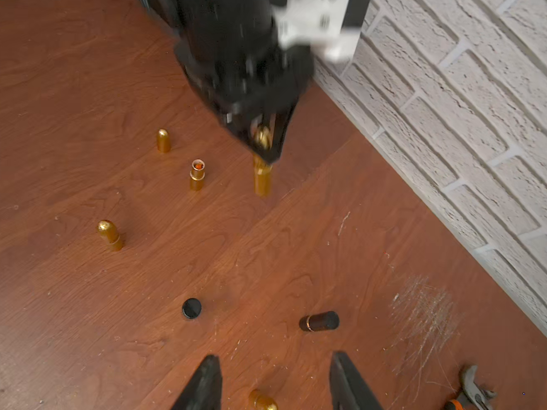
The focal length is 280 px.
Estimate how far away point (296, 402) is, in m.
0.368
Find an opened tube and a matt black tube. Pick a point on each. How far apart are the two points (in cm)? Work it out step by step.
Opened tube: at (198, 174), depth ≈ 38.8 cm
Matt black tube: at (318, 321), depth ≈ 35.3 cm
Offset in the image plane ≈ 24.1 cm
Depth offset = 38.8 − 35.3 = 3.5 cm
Distance = √(offset in the image plane² + depth offset²) = √(24.1² + 3.5²) = 24.4 cm
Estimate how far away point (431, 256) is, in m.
0.524
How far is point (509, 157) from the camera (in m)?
0.458
